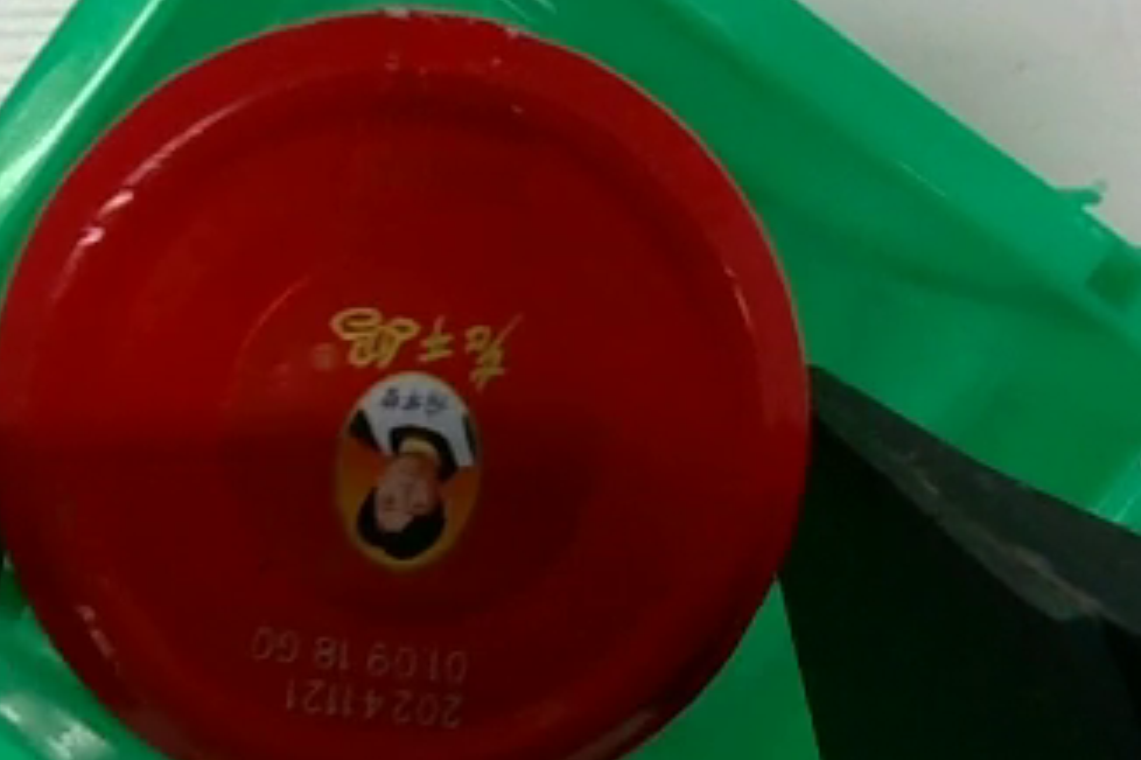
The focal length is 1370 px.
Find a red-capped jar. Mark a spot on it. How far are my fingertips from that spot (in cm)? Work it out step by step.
Where the fingertips would meet: pixel (390, 392), depth ≈ 14.9 cm
Red-capped jar: pixel (397, 362), depth ≈ 10.7 cm
Forward = object depth − fingertip depth = 10.7 − 14.9 = -4.2 cm
Right of the fingertips ≈ 0.2 cm
Down from the fingertips ≈ -0.7 cm
Distance = √(forward² + right² + down²) = √((-4.2)² + 0.2² + (-0.7)²) = 4.3 cm
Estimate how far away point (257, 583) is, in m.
0.107
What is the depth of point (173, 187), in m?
0.104
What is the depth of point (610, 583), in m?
0.106
